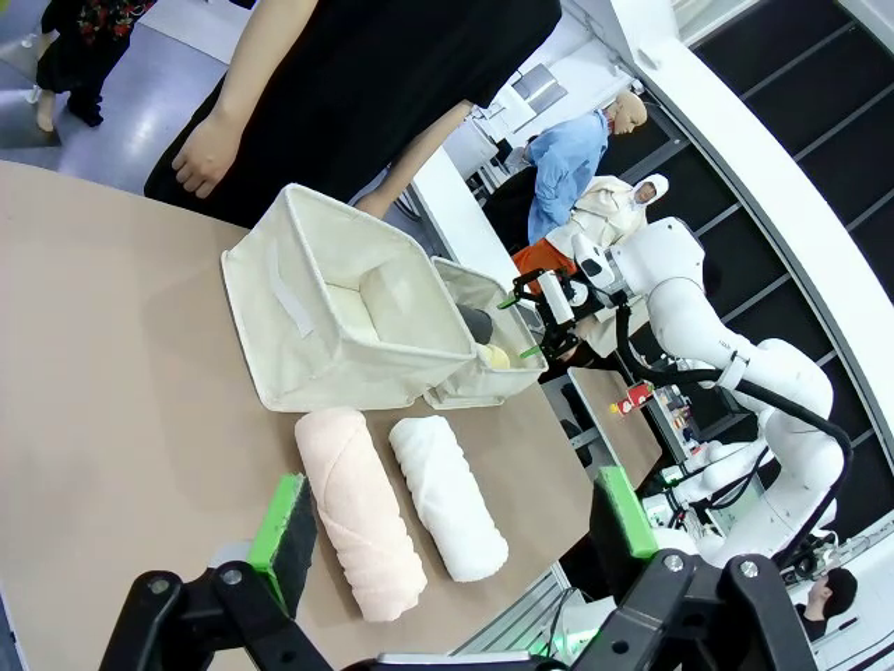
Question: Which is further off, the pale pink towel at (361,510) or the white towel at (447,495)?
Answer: Of the pale pink towel at (361,510) and the white towel at (447,495), the one sitting further away is the white towel.

